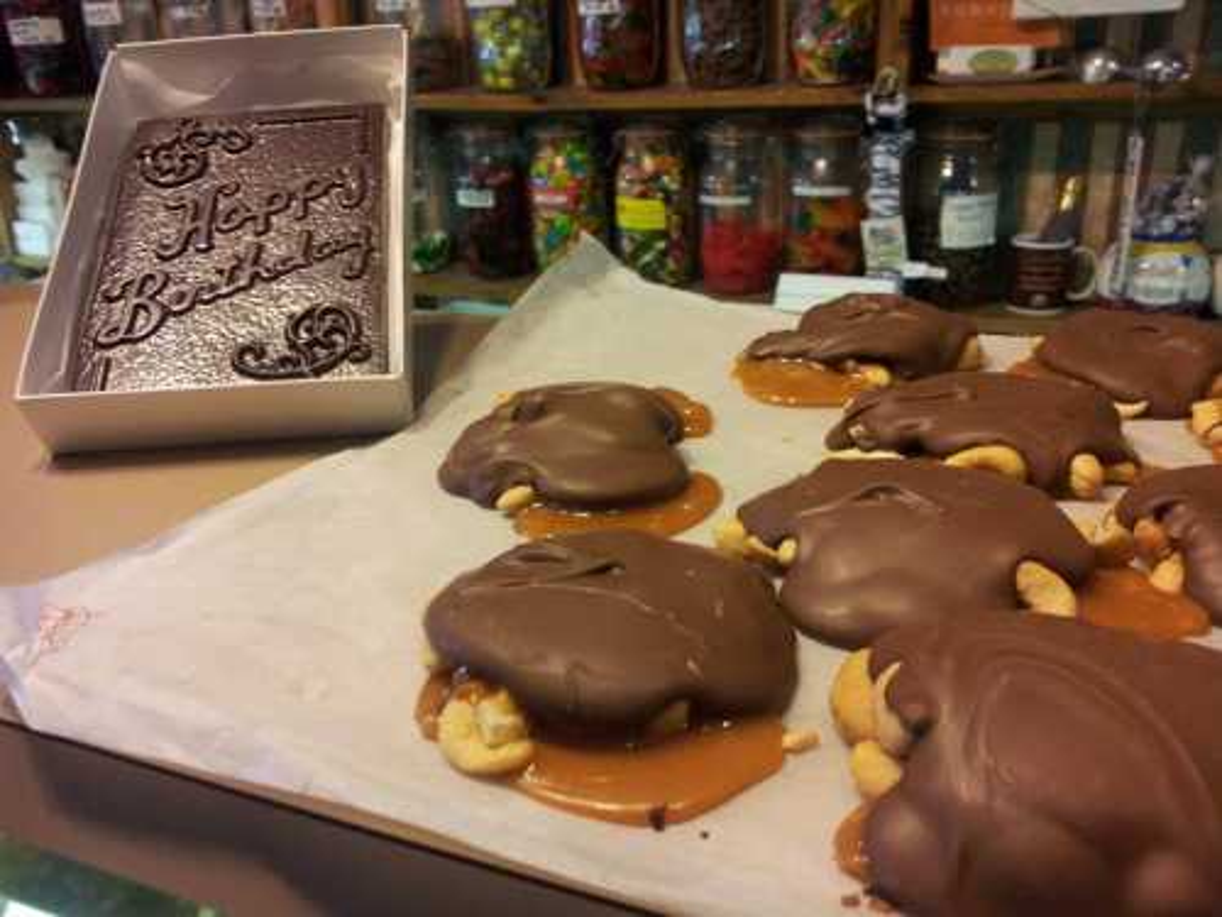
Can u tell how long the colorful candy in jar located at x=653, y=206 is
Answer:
About 0.16 meters
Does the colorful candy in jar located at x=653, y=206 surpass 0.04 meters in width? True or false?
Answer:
True
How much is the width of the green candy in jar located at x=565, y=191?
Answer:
About 0.08 meters
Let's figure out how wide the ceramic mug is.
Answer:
About 0.09 meters
